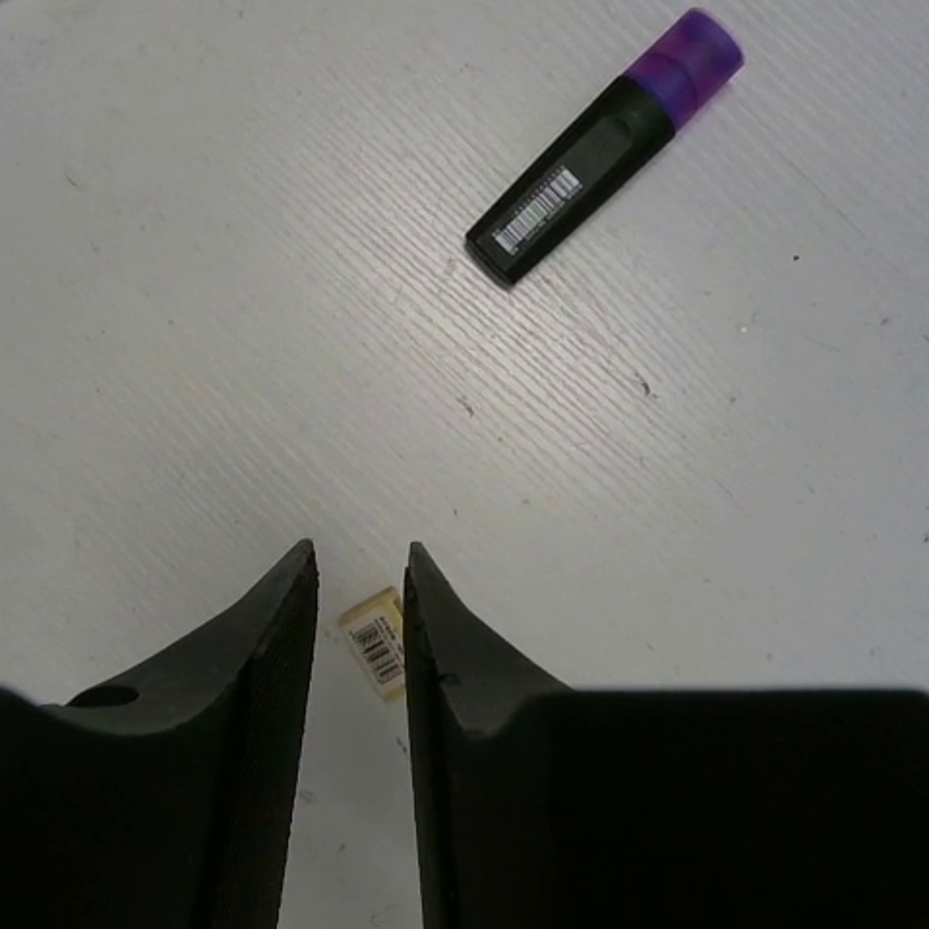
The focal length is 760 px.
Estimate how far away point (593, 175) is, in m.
0.25
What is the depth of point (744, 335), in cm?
25.9
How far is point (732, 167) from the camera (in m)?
0.26
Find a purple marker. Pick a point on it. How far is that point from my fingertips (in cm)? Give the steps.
Where the fingertips would meet: at (359, 560), depth ≈ 14.9 cm
Purple marker: at (629, 124), depth ≈ 24.6 cm
Forward = object depth - fingertip depth = 24.6 - 14.9 = 9.7 cm
Right of the fingertips ≈ 8.4 cm
Down from the fingertips ≈ -13.1 cm
Distance = √(forward² + right² + down²) = √(9.7² + 8.4² + (-13.1)²) = 18.3 cm
